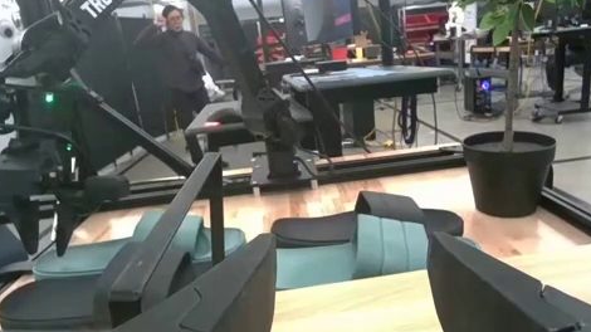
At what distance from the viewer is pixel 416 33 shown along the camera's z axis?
4.364 meters

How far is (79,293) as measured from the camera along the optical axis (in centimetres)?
43.2

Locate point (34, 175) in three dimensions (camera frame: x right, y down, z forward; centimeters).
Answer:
(-28.1, 1.1, 45.0)

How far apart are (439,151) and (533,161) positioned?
332 millimetres

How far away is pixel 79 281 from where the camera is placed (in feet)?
1.513

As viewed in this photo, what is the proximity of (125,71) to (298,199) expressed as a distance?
370.8 cm

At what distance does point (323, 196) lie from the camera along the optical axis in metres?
0.705

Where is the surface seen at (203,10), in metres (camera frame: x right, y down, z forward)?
(-0.139, -0.234, 0.631)

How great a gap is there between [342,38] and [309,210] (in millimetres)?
639

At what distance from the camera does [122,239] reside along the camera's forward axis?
1.920 ft

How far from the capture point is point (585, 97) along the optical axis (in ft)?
13.390

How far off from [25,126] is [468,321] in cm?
53.1

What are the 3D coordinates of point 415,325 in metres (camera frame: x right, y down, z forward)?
(0.090, 0.119, 0.297)

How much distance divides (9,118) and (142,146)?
0.914 ft

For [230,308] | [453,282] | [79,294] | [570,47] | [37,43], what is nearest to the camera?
[230,308]

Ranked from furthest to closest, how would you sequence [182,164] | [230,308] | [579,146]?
[579,146] > [182,164] > [230,308]

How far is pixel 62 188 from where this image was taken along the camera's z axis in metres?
0.496

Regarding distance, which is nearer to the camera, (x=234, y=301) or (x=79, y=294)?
(x=234, y=301)

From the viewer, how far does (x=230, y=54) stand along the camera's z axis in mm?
664

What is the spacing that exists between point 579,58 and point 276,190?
15.919ft

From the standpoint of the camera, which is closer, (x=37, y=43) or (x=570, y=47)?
(x=37, y=43)

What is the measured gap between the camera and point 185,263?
451mm

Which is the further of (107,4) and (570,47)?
(570,47)
